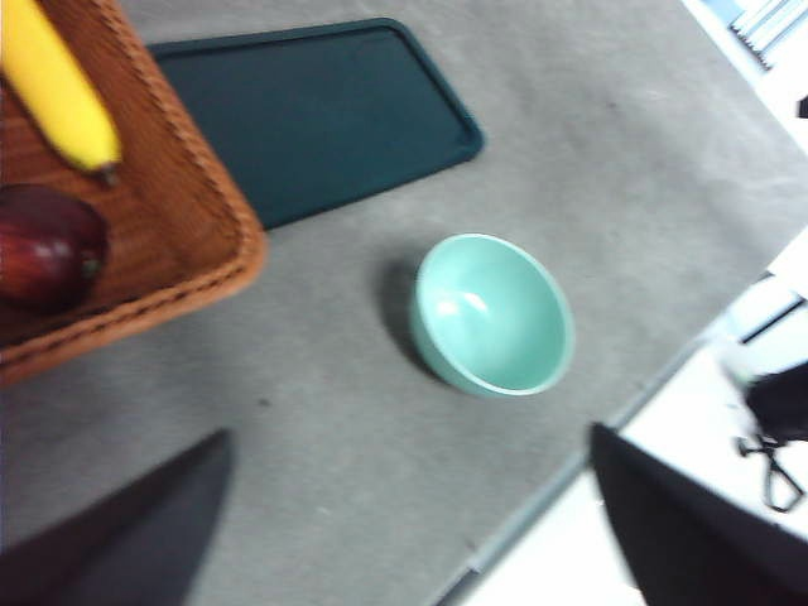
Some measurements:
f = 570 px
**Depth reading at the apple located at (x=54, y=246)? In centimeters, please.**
27.6

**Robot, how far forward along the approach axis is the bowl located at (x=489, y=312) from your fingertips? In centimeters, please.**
31.9

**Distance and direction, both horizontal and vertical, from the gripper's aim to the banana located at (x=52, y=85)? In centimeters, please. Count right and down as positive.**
[-20.5, -7.3]

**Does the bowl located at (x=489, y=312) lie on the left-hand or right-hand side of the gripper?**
right

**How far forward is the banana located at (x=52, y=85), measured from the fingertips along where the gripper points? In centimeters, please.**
24.2

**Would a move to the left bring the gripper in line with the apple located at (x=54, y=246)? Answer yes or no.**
Yes

